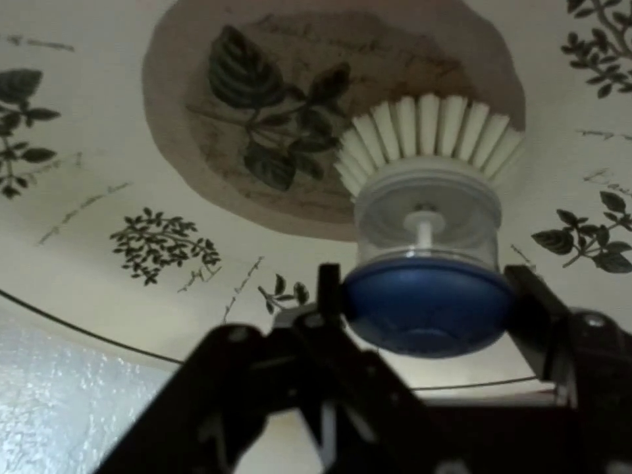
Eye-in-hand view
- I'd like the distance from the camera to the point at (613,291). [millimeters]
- 220 millimeters
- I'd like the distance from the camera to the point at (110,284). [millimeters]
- 264 millimeters
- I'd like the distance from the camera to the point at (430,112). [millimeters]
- 163 millimeters
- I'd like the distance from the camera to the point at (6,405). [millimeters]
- 386 millimeters
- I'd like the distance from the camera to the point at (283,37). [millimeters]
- 164 millimeters
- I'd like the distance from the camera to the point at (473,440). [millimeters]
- 84 millimeters
